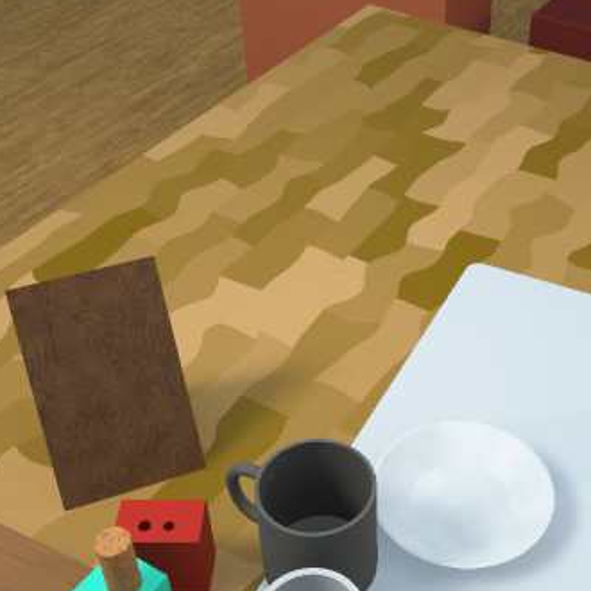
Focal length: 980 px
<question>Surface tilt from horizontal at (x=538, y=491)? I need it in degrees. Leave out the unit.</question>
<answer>33</answer>
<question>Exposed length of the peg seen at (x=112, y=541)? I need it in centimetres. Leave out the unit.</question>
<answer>4.7</answer>
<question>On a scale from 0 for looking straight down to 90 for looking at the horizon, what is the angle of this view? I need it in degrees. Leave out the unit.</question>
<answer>50</answer>
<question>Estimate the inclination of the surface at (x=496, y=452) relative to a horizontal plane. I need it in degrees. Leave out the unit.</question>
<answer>32</answer>
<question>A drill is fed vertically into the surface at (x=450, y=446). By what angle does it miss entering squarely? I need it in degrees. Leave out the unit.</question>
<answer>32</answer>
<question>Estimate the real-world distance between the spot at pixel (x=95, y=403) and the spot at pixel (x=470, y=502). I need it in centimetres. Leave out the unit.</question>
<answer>30.7</answer>
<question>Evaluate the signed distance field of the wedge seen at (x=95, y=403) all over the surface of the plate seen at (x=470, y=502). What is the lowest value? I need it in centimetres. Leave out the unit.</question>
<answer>14.2</answer>
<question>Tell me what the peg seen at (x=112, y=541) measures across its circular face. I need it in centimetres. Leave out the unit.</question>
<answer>2.2</answer>
